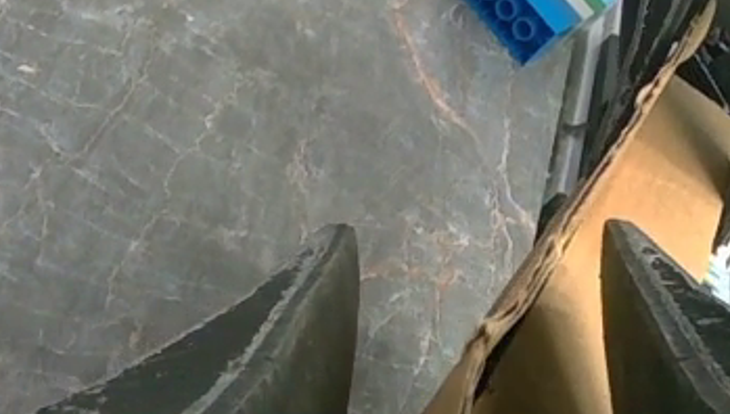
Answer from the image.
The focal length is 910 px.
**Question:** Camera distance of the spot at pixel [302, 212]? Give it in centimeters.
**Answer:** ~37.6 centimeters

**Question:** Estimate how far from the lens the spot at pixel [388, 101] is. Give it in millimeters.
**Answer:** ~441 millimeters

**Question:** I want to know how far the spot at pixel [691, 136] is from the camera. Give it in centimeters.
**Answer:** ~22.8 centimeters

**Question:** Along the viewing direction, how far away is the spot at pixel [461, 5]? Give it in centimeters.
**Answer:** ~52.5 centimeters

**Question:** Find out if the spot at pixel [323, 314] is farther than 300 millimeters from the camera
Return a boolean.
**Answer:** False

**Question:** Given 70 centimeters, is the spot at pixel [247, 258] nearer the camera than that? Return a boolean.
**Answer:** True

